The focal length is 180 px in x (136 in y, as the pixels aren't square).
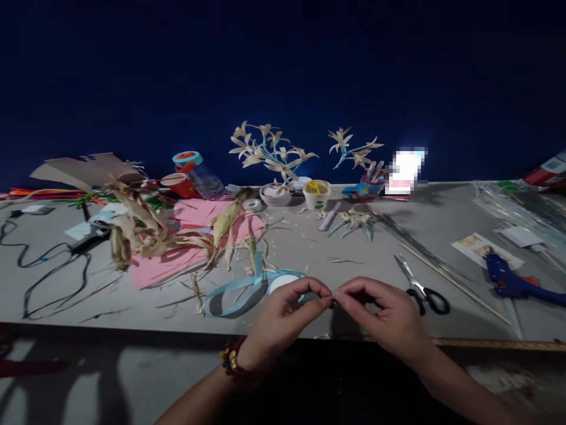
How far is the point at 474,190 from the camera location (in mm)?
498

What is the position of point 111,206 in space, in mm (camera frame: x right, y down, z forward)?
(-558, -28, 643)

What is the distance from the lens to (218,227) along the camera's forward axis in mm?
488

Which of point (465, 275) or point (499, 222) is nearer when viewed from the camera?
point (465, 275)

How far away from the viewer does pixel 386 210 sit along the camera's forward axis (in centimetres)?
49.2

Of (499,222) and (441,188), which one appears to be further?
(441,188)

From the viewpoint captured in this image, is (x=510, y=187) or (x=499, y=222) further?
(x=510, y=187)

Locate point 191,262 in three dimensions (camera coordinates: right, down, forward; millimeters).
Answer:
(-210, 154, 444)

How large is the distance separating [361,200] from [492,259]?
0.316 m

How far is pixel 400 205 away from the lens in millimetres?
499

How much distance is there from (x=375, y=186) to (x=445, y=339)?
39.9cm

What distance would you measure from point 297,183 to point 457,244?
1.455 ft

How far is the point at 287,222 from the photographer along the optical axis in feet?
1.634

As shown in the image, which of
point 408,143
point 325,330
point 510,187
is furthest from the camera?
point 408,143

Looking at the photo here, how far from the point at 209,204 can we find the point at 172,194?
169mm

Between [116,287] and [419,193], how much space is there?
83.2 centimetres

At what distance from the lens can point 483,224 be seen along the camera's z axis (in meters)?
0.419

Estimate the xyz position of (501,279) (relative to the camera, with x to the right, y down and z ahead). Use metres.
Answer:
(0.413, 0.168, 0.323)

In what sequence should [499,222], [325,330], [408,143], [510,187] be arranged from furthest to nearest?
[408,143] > [510,187] > [499,222] > [325,330]

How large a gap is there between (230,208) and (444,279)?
1.761 ft

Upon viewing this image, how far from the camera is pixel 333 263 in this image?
0.399 meters

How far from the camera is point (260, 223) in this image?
50.8 cm

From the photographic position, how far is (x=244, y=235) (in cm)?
48.4
